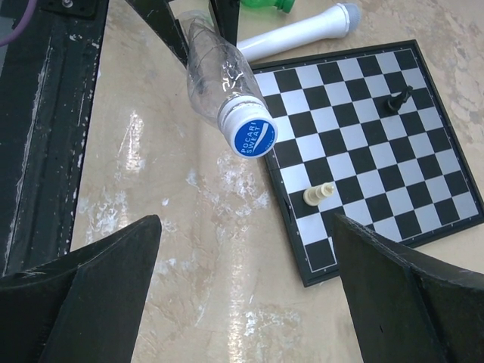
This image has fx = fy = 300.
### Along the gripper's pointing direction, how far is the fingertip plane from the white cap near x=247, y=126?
1.9 inches.

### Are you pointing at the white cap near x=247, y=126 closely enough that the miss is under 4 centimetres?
Yes.

